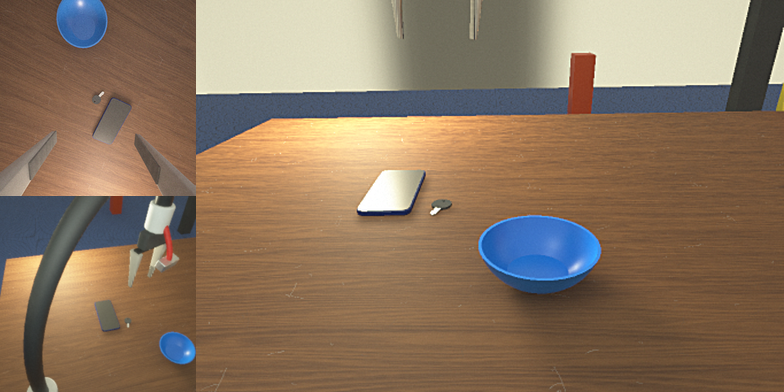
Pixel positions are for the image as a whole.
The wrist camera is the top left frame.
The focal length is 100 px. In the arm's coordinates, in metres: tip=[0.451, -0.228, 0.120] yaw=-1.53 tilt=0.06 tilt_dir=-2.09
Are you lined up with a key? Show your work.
Key: pixel (97, 98)
Spot straight below the gripper: (93, 96)
Gap right in the picture ≈ 0.012 m
Gap up in the picture ≈ -0.004 m
Picture right, in the arm's axes = (cos(yaw), sin(yaw)) = (cos(-1.53), sin(-1.53)) = (0.041, -0.999)
Picture up, in the arm's axes = (-sin(yaw), cos(yaw)) = (0.999, 0.041)
Move = gap right × picture right + gap up × picture up = 0.012 × (0.041, -0.999) + (-0.004) × (0.999, 0.041) = (-0.004, -0.012) m
Target = tip + move = (0.451, -0.228) + (-0.004, -0.012) = (0.447, -0.240) m
Distance to move = √((-0.004)² + (-0.012)²) = 0.013 m
Lined up (within 0.02 m)? 0.013 < 0.02, so yes
